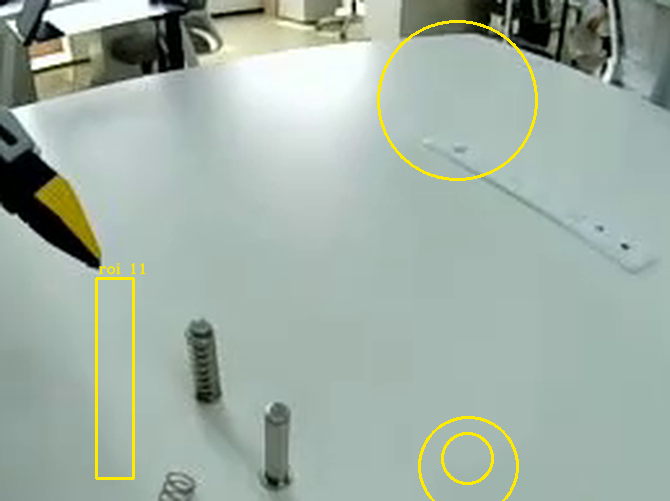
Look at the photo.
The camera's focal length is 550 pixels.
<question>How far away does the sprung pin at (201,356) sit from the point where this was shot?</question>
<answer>I'd say 29.6cm.</answer>
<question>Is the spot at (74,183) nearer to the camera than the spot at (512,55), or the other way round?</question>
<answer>That's the spot at (74,183).</answer>
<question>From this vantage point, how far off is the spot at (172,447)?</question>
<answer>About 28.2cm.</answer>
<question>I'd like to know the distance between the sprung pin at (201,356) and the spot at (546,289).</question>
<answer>Roughly 28.3cm.</answer>
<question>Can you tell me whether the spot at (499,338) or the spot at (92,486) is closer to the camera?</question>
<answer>the spot at (92,486)</answer>
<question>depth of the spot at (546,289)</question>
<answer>Maybe 42.9cm.</answer>
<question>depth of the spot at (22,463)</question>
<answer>That's 25.6cm.</answer>
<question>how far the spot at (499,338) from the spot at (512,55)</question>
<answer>Just about 90.4cm.</answer>
